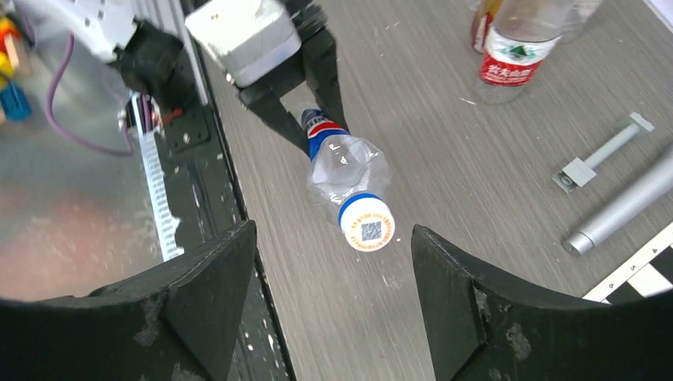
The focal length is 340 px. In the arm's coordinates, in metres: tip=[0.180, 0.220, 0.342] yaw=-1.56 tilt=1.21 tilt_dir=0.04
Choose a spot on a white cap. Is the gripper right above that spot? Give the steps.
White cap: pixel (365, 220)
Going straight down, the gripper lands at: (357, 283)
Gap right in the picture ≈ 0.014 m
Gap up in the picture ≈ 0.016 m
Picture right, in the arm's axes = (cos(yaw), sin(yaw)) = (cos(-1.56), sin(-1.56)) = (0.011, -1.000)
Picture up, in the arm's axes = (-sin(yaw), cos(yaw)) = (1.000, 0.011)
Move = gap right × picture right + gap up × picture up = 0.014 × (0.011, -1.000) + 0.016 × (1.000, 0.011) = (0.016, -0.014) m
Target = tip + move = (0.180, 0.220) + (0.016, -0.014) = (0.196, 0.206) m
Distance to move = √(0.016² + (-0.014)²) = 0.021 m
Lined up (within 0.02 m)? 0.021 ≥ 0.02, so no
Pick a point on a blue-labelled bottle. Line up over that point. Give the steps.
Blue-labelled bottle: pixel (349, 174)
Going straight down, the gripper lands at: (357, 283)
Gap right in the picture ≈ 0.004 m
Gap up in the picture ≈ 0.059 m
Picture right, in the arm's axes = (cos(yaw), sin(yaw)) = (cos(-1.56), sin(-1.56)) = (0.011, -1.000)
Picture up, in the arm's axes = (-sin(yaw), cos(yaw)) = (1.000, 0.011)
Move = gap right × picture right + gap up × picture up = 0.004 × (0.011, -1.000) + 0.059 × (1.000, 0.011) = (0.059, -0.003) m
Target = tip + move = (0.180, 0.220) + (0.059, -0.003) = (0.239, 0.217) m
Distance to move = √(0.059² + (-0.003)²) = 0.059 m
Already lined up (within 0.02 m)? 0.059 ≥ 0.02, so no
